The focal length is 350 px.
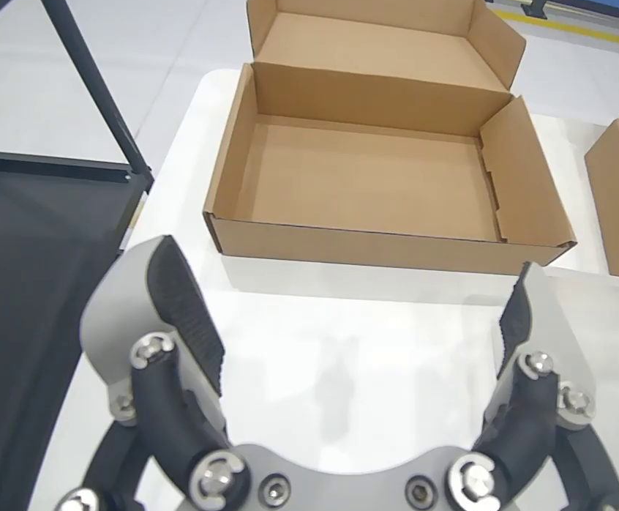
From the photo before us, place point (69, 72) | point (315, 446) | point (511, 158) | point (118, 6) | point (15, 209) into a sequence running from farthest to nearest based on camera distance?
1. point (118, 6)
2. point (69, 72)
3. point (15, 209)
4. point (511, 158)
5. point (315, 446)

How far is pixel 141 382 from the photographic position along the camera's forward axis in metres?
0.079

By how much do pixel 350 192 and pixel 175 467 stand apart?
1.127ft

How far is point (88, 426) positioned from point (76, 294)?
0.314m

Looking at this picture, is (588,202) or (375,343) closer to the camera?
(375,343)

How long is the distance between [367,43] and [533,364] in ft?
1.629

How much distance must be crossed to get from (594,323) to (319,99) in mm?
377

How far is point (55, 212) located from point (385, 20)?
2.024 ft

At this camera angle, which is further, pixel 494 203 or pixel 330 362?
pixel 494 203

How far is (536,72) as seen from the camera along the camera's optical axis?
155.4 cm

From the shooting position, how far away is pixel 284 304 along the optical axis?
322 millimetres

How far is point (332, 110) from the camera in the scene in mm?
419

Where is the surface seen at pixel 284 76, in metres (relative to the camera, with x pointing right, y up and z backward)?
(-0.029, 0.201, -0.389)

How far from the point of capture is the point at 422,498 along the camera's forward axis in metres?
0.061

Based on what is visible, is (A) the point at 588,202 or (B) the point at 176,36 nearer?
(A) the point at 588,202

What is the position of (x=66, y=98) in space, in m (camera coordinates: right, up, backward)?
(-0.892, 0.575, -1.285)

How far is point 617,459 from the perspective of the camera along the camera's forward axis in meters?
0.267

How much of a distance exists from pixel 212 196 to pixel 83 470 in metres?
0.219

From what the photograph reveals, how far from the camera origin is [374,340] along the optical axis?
31.0 centimetres

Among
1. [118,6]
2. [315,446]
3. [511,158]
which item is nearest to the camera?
[315,446]

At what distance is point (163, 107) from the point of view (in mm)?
1285

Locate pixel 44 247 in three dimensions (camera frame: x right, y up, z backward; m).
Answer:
(-0.417, 0.013, -0.560)

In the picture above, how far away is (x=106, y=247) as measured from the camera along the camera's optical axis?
56.5 centimetres
